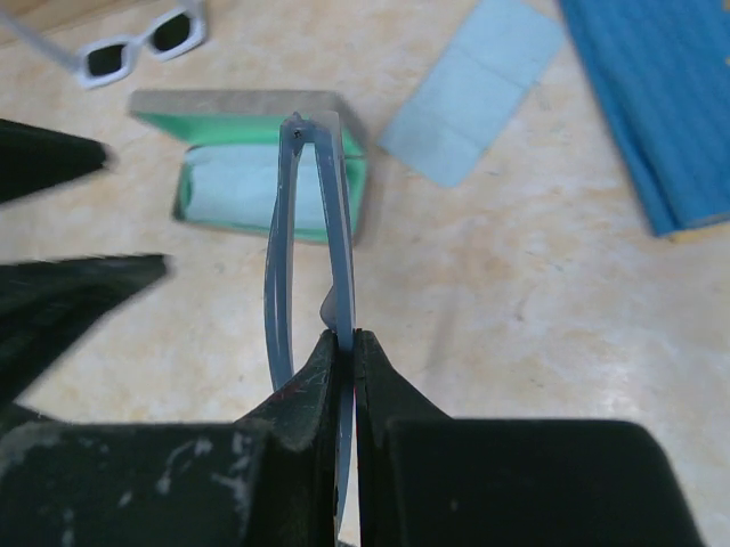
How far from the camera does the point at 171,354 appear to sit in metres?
0.367

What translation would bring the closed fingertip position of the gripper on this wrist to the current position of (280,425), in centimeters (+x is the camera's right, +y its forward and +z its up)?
(-1.0, -7.5, -0.5)

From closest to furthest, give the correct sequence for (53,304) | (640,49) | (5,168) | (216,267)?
(53,304) < (5,168) < (640,49) < (216,267)

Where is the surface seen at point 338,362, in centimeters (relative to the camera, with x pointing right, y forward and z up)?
(-0.7, 11.7, -2.2)

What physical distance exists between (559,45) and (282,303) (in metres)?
0.284

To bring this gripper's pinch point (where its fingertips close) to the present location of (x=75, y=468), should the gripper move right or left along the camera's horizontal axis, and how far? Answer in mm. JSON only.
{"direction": "left", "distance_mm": 17}

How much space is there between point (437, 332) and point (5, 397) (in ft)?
0.760

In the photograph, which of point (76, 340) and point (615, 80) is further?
point (615, 80)

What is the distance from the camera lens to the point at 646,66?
0.265 m

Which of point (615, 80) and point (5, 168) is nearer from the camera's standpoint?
point (5, 168)

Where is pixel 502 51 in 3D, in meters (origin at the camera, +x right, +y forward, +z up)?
(0.097, 0.312, 0.159)

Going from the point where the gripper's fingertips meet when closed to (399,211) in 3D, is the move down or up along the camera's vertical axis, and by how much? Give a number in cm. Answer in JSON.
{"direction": "up", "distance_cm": 6.8}

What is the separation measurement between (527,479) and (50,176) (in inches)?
7.73

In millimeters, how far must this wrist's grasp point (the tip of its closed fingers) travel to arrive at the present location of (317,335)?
186

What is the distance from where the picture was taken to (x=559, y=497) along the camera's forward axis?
0.031m

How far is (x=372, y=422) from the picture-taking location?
0.246ft

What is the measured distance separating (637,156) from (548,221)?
0.206 ft

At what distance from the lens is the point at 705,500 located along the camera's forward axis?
0.815 ft

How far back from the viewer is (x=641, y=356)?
0.266m

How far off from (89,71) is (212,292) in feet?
0.861

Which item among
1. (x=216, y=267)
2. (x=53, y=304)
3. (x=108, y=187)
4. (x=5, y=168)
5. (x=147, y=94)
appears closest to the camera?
(x=53, y=304)

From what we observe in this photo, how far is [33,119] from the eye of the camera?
17.83 inches

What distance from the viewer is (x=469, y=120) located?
1.029 ft

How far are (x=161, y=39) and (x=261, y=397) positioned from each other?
1.101ft

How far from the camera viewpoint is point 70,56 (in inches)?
16.54

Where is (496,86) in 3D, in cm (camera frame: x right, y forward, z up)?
(9.2, 31.1, 13.4)

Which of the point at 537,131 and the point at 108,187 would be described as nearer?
the point at 537,131
